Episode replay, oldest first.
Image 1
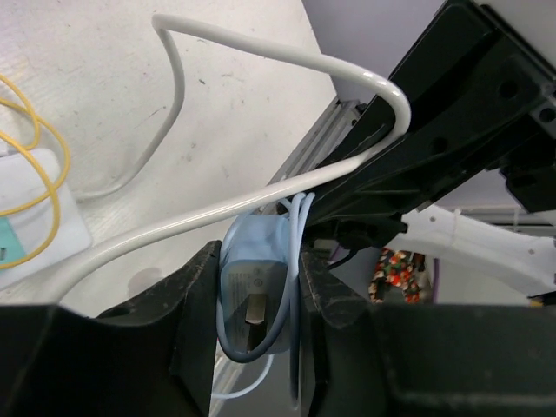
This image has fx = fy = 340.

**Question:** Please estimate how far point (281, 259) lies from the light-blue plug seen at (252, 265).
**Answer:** About 1.0 centimetres.

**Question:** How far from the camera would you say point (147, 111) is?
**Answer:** About 32.4 centimetres.

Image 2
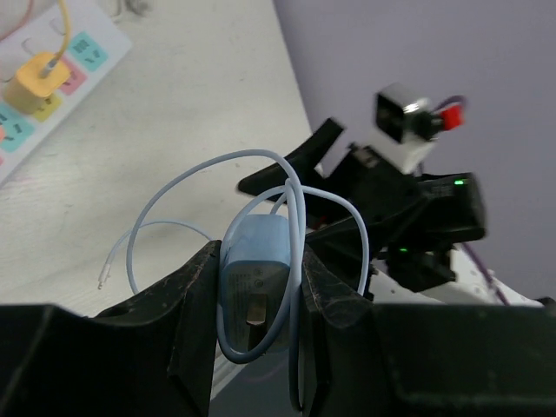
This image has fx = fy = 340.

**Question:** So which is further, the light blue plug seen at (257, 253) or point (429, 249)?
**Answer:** Point (429, 249).

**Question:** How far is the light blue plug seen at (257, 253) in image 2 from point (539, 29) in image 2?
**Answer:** About 68.7 centimetres.

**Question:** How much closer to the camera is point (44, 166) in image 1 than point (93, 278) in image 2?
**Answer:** 10.6 centimetres.

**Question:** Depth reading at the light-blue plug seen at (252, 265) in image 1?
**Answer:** About 11.9 centimetres.

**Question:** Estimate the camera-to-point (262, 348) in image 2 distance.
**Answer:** About 11.9 centimetres.

